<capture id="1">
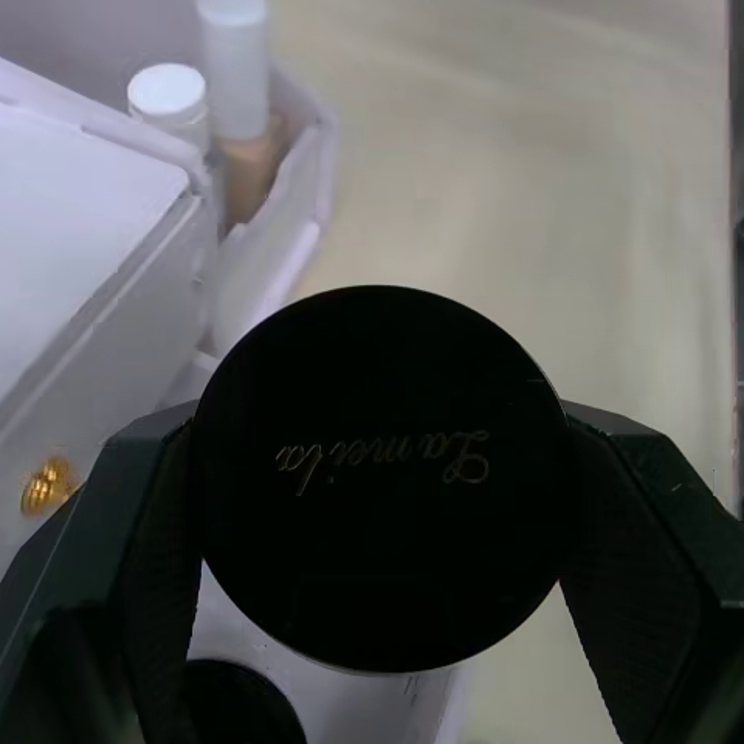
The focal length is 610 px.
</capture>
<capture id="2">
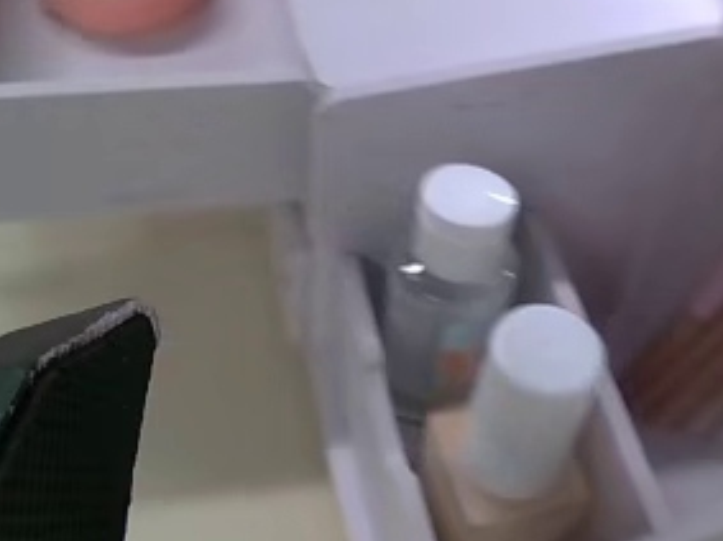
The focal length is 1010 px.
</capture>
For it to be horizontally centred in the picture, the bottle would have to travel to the left.
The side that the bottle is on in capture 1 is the left.
